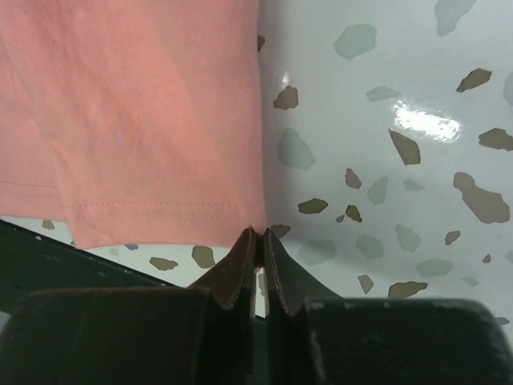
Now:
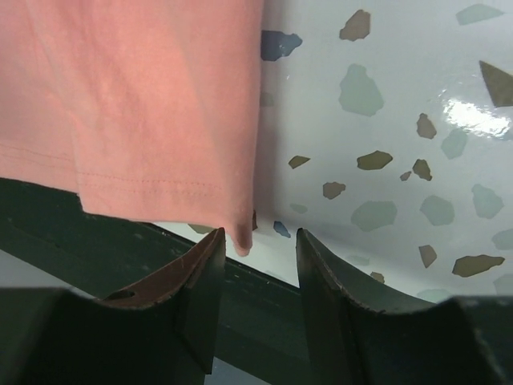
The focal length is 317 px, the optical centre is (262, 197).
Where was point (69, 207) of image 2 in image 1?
[29, 248]
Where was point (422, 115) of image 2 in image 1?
[348, 169]
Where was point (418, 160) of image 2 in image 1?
[349, 206]
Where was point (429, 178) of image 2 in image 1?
[359, 220]
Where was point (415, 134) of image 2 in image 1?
[344, 185]
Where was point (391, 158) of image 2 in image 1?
[327, 204]
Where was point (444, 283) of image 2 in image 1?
hidden
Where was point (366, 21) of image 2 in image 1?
[295, 95]
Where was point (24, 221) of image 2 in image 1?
out of view
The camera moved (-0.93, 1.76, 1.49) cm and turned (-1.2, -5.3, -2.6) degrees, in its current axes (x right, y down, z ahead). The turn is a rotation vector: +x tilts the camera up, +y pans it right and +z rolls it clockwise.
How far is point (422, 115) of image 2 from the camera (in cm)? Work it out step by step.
Match in image 1: (348, 169)
Lens distortion: small
Without the rotation = (348, 169) rotated by (1.2, 5.3, 2.6) degrees = (382, 166)
Shift in y = 166 - 115 = 51 px
Pixels from centre = 166 - 197 = -31 px
Depth = (focal length * move down - pixels from centre * move ahead) / shift = (317 * 1.76 - (-31) * 1.49) / 51 = (557.92 - (-46.19)) / 51 = 604.11 / 51 = 11.8 cm
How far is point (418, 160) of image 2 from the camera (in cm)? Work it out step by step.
Match in image 1: (349, 206)
Lens distortion: small
Without the rotation = (349, 206) rotated by (1.2, 5.3, 2.6) degrees = (381, 204)
Shift in y = 204 - 160 = 44 px
Pixels from centre = 204 - 197 = 7 px
Depth = (focal length * move down - pixels from centre * move ahead) / shift = (317 * 1.76 - 7 * 1.49) / 44 = (557.92 - 10.43) / 44 = 547.49 / 44 = 12.4 cm
